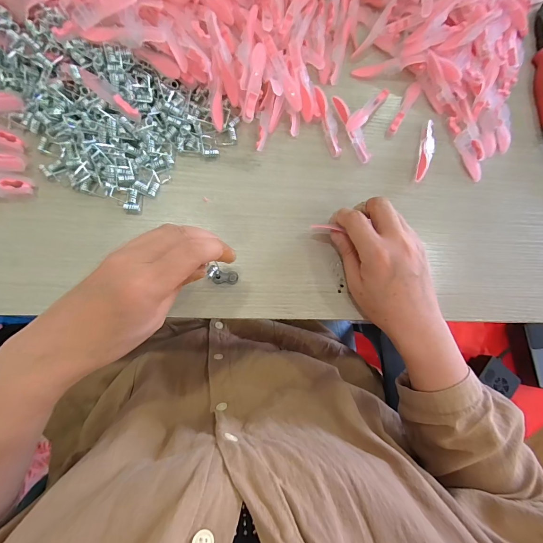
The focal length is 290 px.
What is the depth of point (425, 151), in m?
0.314
